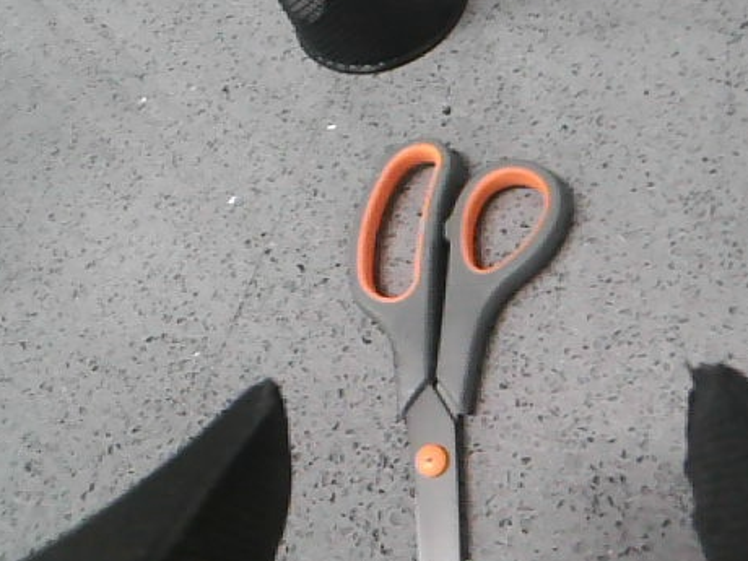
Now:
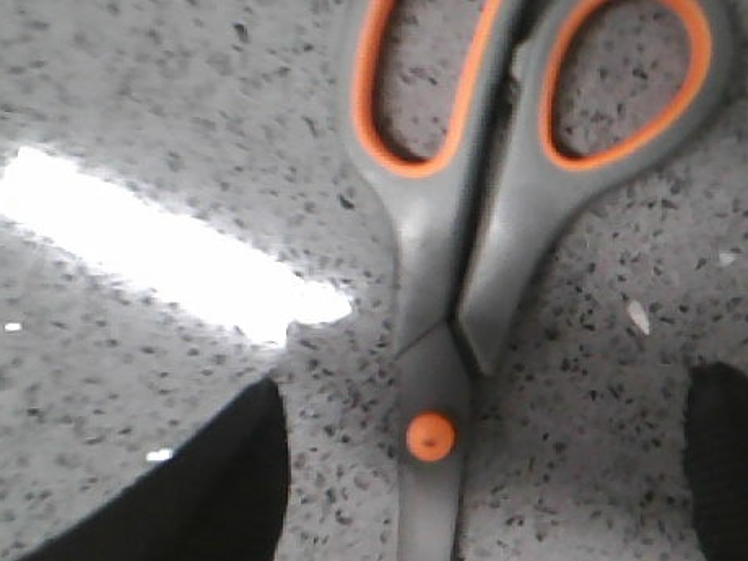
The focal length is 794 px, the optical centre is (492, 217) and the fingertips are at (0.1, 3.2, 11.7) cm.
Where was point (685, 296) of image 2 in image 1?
[584, 339]
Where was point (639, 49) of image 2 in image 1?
[521, 214]
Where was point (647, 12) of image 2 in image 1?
[521, 194]
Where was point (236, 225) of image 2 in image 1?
[303, 371]
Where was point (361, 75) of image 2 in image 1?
[364, 261]
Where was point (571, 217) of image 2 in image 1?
[498, 304]
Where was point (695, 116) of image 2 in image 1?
[559, 233]
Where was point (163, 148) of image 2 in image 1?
[260, 340]
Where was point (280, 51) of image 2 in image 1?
[322, 270]
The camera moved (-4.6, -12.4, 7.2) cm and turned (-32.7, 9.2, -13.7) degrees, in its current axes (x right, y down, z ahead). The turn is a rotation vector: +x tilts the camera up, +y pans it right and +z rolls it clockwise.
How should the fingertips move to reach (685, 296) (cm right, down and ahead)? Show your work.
Same point in image 1: (584, 339)
Lens distortion: small
Without the rotation = (584, 339) rotated by (32.7, -9.2, 13.7) degrees = (480, -127)
Disparity in y = -127 − 296 = -423 px
Pixels from centre = -127 − 217 = -344 px
Depth = (focal length × move down − pixels from centre × move ahead) / disparity = (794 × (-12.4) − (-344) × 7.2) / (-423) = (-9845.6 − (-2476.8)) / (-423) = -7368.8 / (-423) = 17.4 cm
Right of the camera = (x − centre x) × depth / focal length = (685 − 492) × 17.4 / 794 = 4.2 cm
Down from the camera = (y − centre y) × depth / focal length = (296 − 217) × 17.4 / 794 = 1.7 cm
From the fingertips = (right, down, depth) − fingertips = (4.2, 1.7, 17.4) − (0.1, 3.2, 11.7) = (4.1, -1.5, 5.7) cm
Between the fingers? no
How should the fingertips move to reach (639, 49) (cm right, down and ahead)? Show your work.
Same point in image 1: (521, 214)
Lens distortion: small
Without the rotation = (521, 214) rotated by (32.7, -9.2, 13.7) degrees = (447, -303)
Disparity in y = -303 − 49 = -352 px
Pixels from centre = -303 − 217 = -520 px
Depth = (focal length × move down − pixels from centre × move ahead) / disparity = (794 × (-12.4) − (-520) × 7.2) / (-352) = (-9845.6 − (-3744)) / (-352) = -6101.6 / (-352) = 17.3 cm
Right of the camera = (x − centre x) × depth / focal length = (639 − 492) × 17.3 / 794 = 3.2 cm
Down from the camera = (y − centre y) × depth / focal length = (49 − 217) × 17.3 / 794 = -3.7 cm
From the fingertips = (right, down, depth) − fingertips = (3.2, -3.7, 17.3) − (0.1, 3.2, 11.7) = (3.1, -6.9, 5.6) cm
Between the fingers? no
